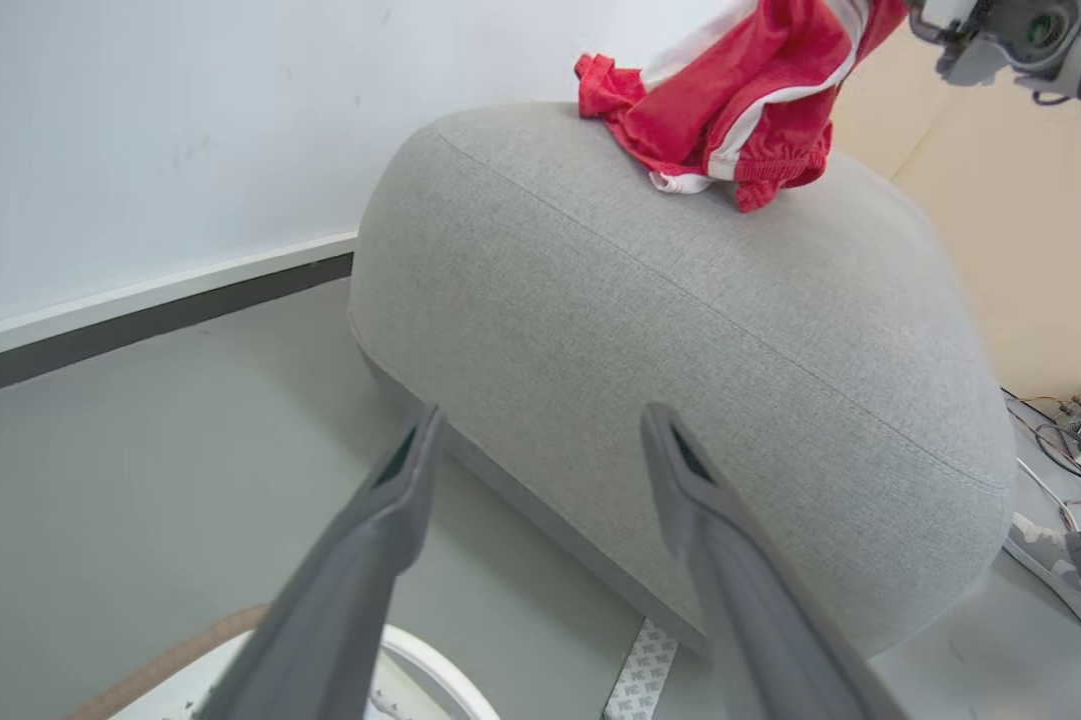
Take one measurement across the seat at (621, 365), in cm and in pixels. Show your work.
Physical span ≈ 53.7 cm
Edges: (348, 312), (1013, 443)
Span in the image = √((1013 - 348)² + (443 - 312)²) = 678 px
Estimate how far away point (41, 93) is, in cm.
34.4
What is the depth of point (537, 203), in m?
0.354
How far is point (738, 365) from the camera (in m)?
0.314
